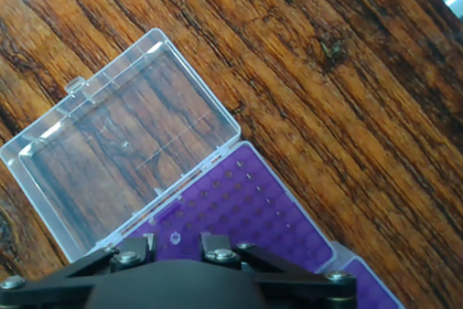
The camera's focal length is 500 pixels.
Not the length, the width: how wide is the lid at pixel (124, 138)?
Answer: 0.091 metres
How much distance separates the camera from the lid at pixel (124, 138)?
Answer: 0.327 metres
What's the biggest dimension of the lid at pixel (124, 138)?
Answer: 0.135 metres
